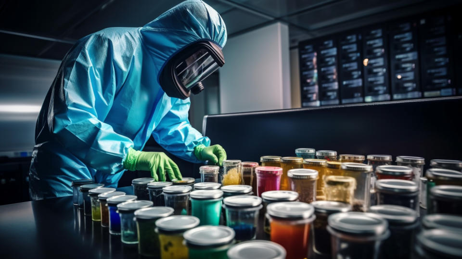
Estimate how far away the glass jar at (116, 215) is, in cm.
75.8
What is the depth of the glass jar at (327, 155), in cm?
111.2
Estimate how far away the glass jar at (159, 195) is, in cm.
93.9
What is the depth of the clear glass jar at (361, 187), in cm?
74.8
